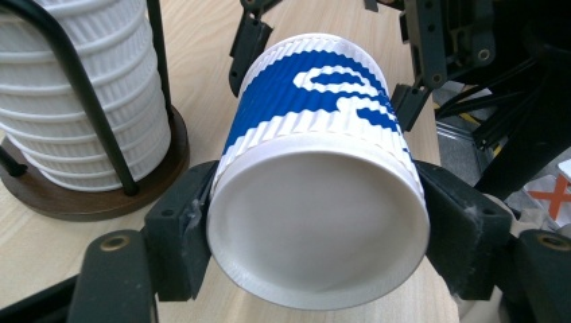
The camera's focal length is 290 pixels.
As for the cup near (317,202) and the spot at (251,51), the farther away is the spot at (251,51).
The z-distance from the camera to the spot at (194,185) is 3.2 inches.
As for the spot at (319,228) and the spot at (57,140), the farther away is the spot at (57,140).
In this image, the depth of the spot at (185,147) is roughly 8.0 inches.
